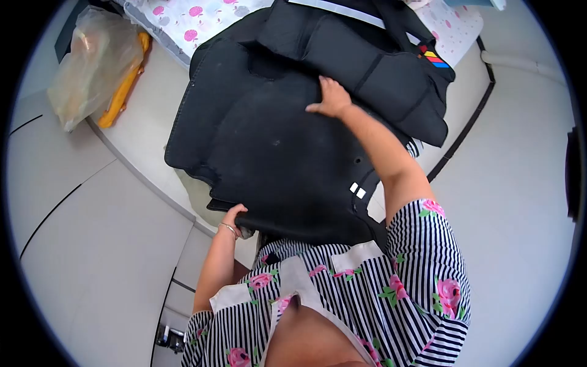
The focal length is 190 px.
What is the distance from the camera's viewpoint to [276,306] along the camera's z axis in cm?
19.6

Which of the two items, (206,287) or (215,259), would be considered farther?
(215,259)

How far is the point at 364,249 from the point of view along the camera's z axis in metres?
0.257

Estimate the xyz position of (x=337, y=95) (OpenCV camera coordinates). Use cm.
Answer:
(11.8, -21.4, 47.2)

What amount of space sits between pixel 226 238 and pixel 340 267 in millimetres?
321

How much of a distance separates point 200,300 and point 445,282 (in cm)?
46.1

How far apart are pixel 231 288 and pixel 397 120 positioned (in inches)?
27.39

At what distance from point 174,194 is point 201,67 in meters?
1.016

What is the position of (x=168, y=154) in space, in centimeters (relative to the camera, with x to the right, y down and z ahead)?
(-40.3, -6.0, 50.4)

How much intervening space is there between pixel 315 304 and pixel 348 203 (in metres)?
0.557

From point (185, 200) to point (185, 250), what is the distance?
408mm

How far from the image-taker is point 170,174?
1.095 m

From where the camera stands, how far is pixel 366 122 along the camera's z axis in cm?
38.5

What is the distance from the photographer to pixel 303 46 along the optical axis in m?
0.442

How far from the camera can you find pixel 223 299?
241mm

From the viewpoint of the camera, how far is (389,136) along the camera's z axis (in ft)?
1.142

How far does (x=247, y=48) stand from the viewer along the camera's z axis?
0.471 metres

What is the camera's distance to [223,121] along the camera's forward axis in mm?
570

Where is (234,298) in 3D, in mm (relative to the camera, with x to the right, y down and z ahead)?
(-95, 200, 242)
